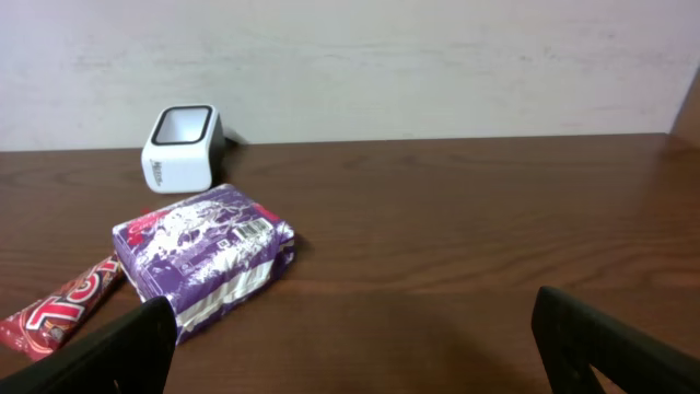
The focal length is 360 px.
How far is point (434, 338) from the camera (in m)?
0.274
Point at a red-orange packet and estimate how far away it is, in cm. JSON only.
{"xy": [39, 327], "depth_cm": 26.8}
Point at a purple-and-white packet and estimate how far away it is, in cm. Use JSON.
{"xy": [202, 251], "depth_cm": 28.1}
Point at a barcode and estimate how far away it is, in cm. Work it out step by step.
Location: (252, 229)
Edge pixels: (237, 235), (267, 222)
Span in the image = √((267 - 237)² + (235 - 222)²) = 33 px
Real span ≈ 2.9 cm
Depth = focal length × real span / span in the image = 360 × 2.9 / 33 = 31.6 cm
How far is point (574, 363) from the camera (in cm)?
8.3
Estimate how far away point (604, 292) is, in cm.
30.6
